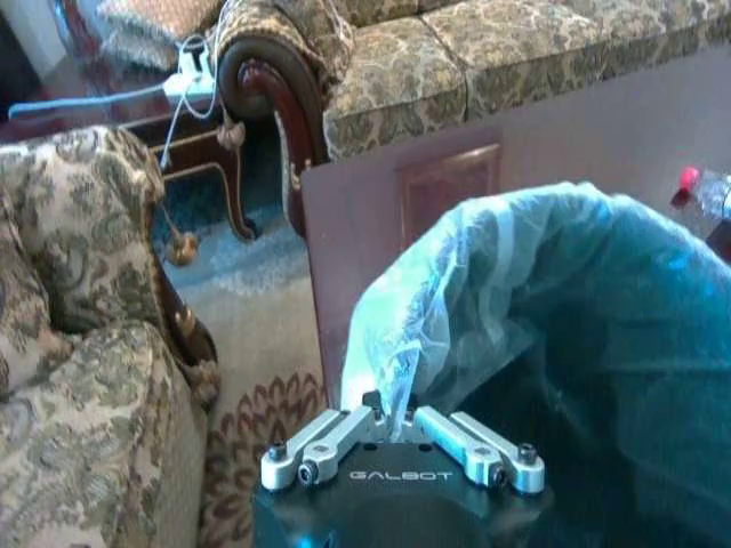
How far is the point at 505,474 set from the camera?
0.404ft

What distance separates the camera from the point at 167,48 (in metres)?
1.367

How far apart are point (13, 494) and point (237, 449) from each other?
0.536 metres

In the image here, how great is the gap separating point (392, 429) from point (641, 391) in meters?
0.183

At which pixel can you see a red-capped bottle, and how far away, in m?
[708,187], 0.685 m

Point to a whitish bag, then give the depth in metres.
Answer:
[537, 309], 0.246 metres

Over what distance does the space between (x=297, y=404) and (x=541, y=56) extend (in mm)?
1212

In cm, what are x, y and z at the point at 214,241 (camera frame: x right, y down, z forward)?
(-68.2, -11.4, 159.7)

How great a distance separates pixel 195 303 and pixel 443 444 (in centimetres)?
146.8

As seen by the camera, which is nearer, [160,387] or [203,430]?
[160,387]

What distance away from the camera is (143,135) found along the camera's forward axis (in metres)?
1.270

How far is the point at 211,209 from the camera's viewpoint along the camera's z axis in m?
1.575

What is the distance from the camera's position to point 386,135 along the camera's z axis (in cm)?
130.0

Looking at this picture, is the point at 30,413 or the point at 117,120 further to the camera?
the point at 117,120

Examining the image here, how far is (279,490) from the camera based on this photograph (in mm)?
129

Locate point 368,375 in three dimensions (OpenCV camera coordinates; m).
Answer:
(-0.002, 0.036, 0.179)

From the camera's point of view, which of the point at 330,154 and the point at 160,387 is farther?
the point at 330,154

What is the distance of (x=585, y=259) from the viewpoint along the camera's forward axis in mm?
223

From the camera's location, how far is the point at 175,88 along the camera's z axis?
1.296 metres
